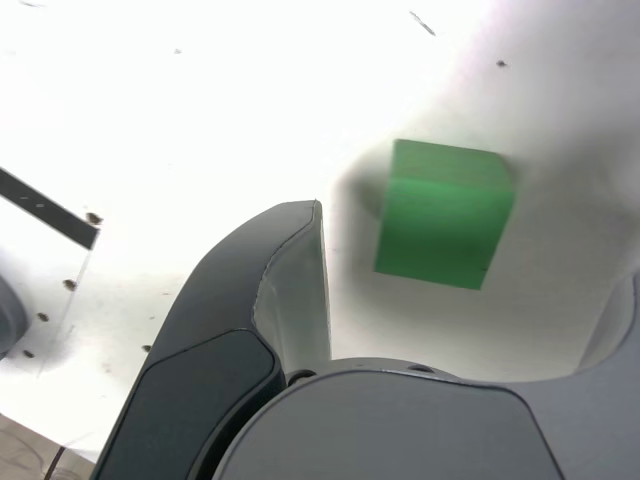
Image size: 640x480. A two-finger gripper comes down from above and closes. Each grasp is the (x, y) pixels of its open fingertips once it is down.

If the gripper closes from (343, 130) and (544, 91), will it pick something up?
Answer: No

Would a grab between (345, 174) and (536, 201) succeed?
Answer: Yes

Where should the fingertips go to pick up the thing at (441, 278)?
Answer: [[359, 187], [514, 213]]

